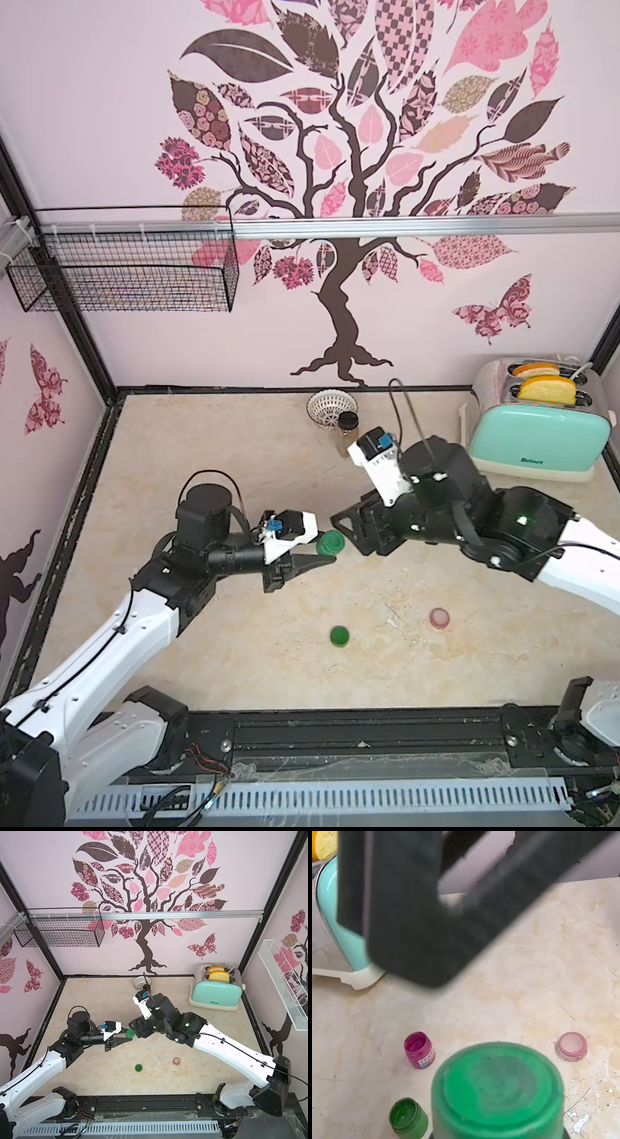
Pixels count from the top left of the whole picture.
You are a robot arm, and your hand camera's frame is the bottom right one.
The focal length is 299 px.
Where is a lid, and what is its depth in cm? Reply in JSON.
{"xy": [496, 1086], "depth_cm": 7.1}
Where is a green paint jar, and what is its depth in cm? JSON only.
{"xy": [496, 1137], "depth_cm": 6.2}
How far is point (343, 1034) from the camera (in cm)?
45.2
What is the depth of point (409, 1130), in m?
0.304
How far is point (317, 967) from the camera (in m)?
0.523
